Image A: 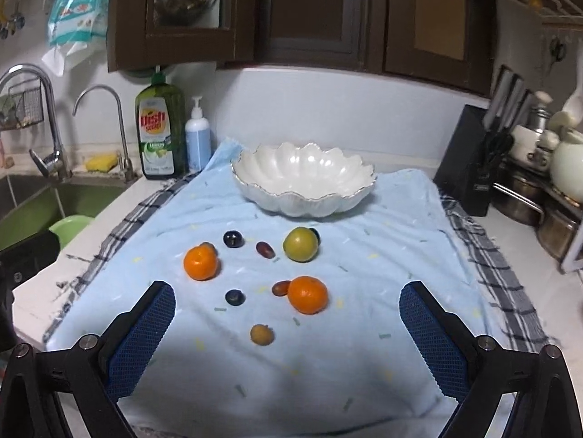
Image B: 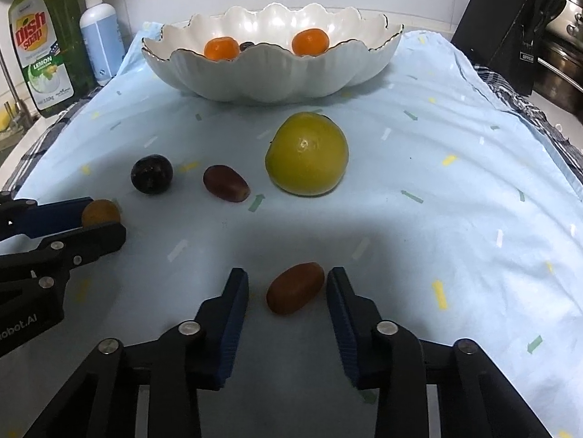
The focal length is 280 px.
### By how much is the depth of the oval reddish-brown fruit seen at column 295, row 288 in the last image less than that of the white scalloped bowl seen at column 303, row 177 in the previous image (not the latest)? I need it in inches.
20.4

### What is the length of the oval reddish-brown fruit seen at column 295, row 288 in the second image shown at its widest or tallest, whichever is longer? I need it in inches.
1.2

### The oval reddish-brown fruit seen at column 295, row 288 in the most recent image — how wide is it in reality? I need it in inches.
0.7

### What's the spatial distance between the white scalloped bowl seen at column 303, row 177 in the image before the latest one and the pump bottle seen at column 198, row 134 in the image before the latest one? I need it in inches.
10.2

